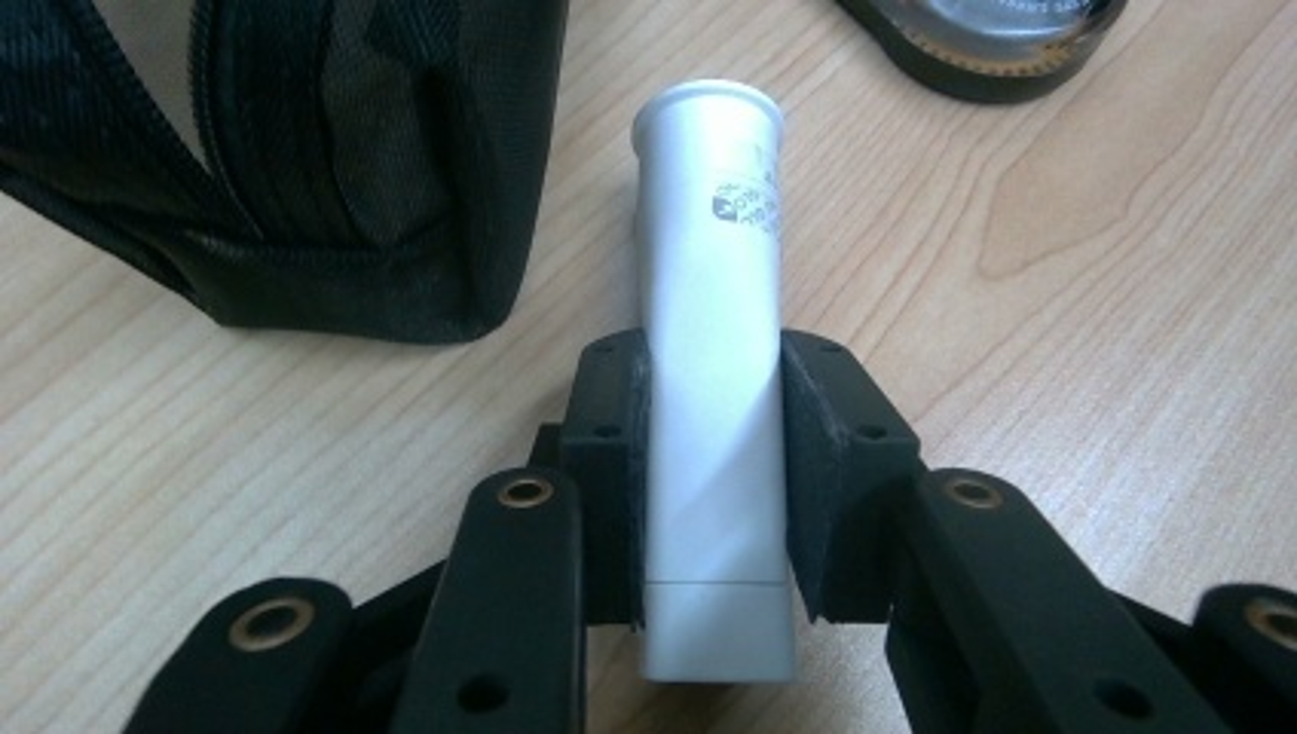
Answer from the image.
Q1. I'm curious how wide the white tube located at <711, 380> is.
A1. 1.7 cm.

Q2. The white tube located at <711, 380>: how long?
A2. 7.9 cm.

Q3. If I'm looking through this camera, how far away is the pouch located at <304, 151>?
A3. 7.3 cm.

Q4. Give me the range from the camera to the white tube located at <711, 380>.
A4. 8.7 cm.

